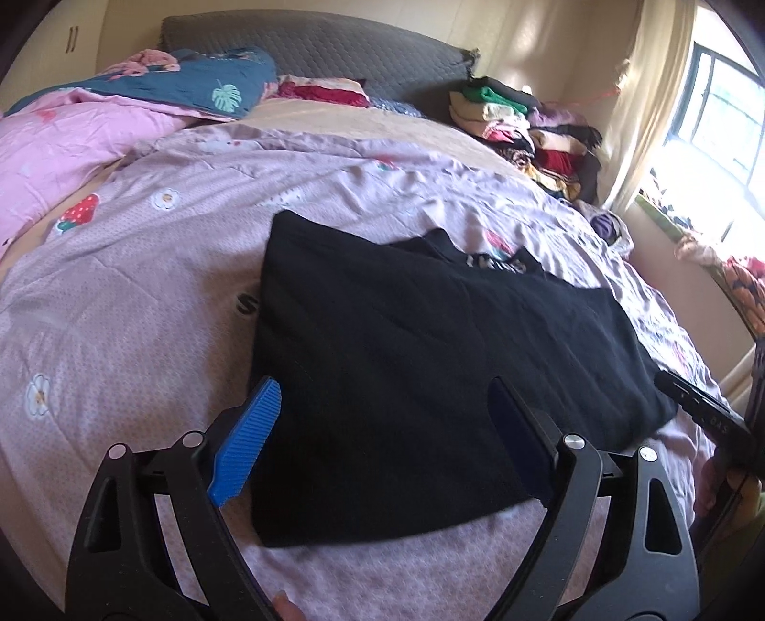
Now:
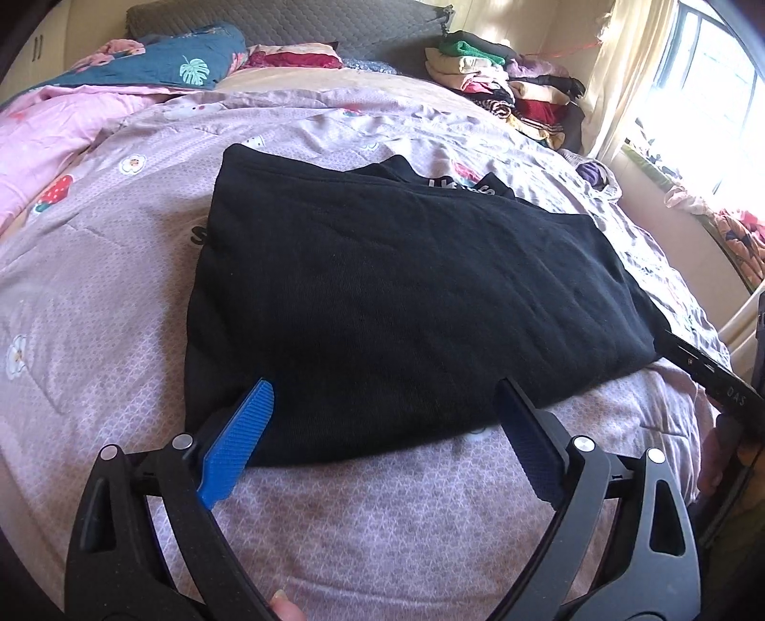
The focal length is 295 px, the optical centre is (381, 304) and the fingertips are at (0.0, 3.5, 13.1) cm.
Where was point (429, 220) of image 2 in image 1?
[472, 308]
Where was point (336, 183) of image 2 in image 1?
[387, 263]
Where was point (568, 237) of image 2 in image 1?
[591, 314]
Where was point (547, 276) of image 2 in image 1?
[573, 364]
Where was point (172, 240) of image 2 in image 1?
[216, 306]
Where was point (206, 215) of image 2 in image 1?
[253, 282]
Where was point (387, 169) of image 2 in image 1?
[430, 245]
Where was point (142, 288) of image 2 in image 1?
[187, 357]
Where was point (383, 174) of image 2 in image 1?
[427, 251]
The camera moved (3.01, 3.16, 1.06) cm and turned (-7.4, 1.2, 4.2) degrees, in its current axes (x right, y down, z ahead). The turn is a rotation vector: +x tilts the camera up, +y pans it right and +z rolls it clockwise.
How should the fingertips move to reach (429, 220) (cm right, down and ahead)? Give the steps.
Match in image 1: (472, 308)
Lens distortion: too large to triangulate
Estimated depth: about 20.9 cm
Right of the camera: about 3.5 cm
Down from the camera: about -6.2 cm
From the fingertips = (right, down, depth) - fingertips = (3.5, -6.2, 20.9) - (0.0, 3.5, 13.1) = (3.5, -9.7, 7.8) cm
Between the fingers? no
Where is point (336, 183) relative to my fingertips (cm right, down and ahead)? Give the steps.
Match in image 1: (387, 263)
Lens distortion: too large to triangulate
Estimated depth: about 20.8 cm
Right of the camera: about -3.4 cm
Down from the camera: about -9.2 cm
From the fingertips = (right, down, depth) - fingertips = (-3.4, -9.2, 20.8) - (0.0, 3.5, 13.1) = (-3.4, -12.7, 7.7) cm
Between the fingers? no
